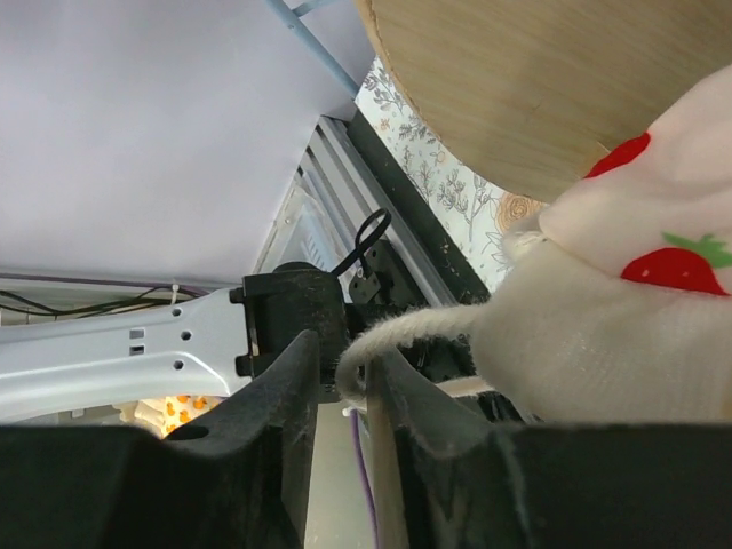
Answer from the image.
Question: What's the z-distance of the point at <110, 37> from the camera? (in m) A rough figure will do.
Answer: About 0.45 m.

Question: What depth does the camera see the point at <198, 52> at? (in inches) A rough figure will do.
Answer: The point at <198, 52> sits about 19 in away.

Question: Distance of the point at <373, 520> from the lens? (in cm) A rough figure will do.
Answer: About 43 cm.

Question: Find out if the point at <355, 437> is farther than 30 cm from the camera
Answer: Yes.

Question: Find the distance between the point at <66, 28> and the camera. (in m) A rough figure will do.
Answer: It's 0.43 m away.

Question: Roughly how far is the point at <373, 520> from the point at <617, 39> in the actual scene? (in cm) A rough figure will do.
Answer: About 42 cm apart.

